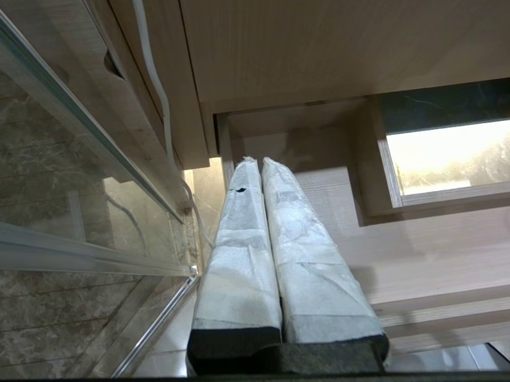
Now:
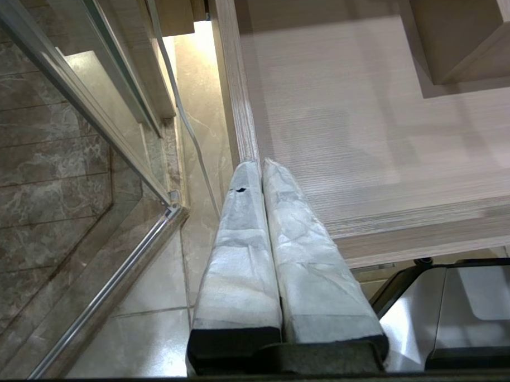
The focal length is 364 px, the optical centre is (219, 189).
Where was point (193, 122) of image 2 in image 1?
[205, 206]
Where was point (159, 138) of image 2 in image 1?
[181, 224]
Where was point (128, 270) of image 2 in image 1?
[160, 322]
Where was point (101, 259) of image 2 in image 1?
[141, 314]
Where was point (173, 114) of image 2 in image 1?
[191, 205]
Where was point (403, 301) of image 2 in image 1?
hidden
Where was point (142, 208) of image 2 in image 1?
[170, 276]
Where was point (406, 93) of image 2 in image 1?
[351, 223]
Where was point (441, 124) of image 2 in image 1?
[372, 245]
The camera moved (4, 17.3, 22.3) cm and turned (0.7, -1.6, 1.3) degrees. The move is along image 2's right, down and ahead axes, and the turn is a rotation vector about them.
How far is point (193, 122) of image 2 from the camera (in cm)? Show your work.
Match in image 1: (205, 206)
Lens distortion: small
With the camera's turn undone = (205, 206) rotated by (-0.7, 1.6, -1.3) degrees = (216, 211)
Parallax in y = 211 − 122 = 89 px
Pixels from centre = 211 − 189 = 22 px
Depth = (focal length × move down − pixels from centre × move ahead) / parallax = (364 × 17.3 − 22 × 22.3) / 89 = (6297.2 − 490.6) / 89 = 5806.6 / 89 = 65.2 cm
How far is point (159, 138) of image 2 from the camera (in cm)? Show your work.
Match in image 1: (181, 224)
Lens distortion: small
With the camera's turn undone = (181, 224) rotated by (-0.7, 1.6, -1.3) degrees = (192, 229)
Parallax in y = 229 − 138 = 91 px
Pixels from centre = 229 − 189 = 40 px
Depth = (focal length × move down − pixels from centre × move ahead) / parallax = (364 × 17.3 − 40 × 22.3) / 91 = (6297.2 − 892) / 91 = 5405.2 / 91 = 59.4 cm
